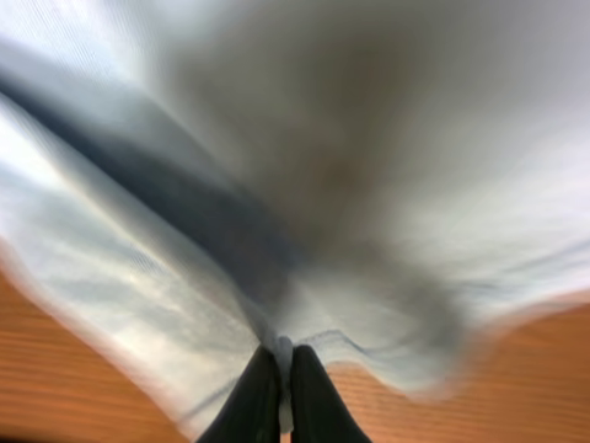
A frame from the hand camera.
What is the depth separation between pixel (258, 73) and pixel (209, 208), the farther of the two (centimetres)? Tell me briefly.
2.2 cm.
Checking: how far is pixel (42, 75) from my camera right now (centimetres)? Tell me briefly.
Depth: 11.0 cm.
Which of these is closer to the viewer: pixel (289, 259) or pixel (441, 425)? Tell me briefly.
pixel (289, 259)
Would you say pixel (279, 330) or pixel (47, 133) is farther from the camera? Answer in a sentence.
Pixel (279, 330) is the farther one.
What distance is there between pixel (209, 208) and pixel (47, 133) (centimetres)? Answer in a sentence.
My estimate is 5.4 cm.
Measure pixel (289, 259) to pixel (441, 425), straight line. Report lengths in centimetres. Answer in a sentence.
My estimate is 9.2 cm.
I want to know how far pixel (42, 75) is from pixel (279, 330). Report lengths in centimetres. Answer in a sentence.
The distance is about 10.9 cm.
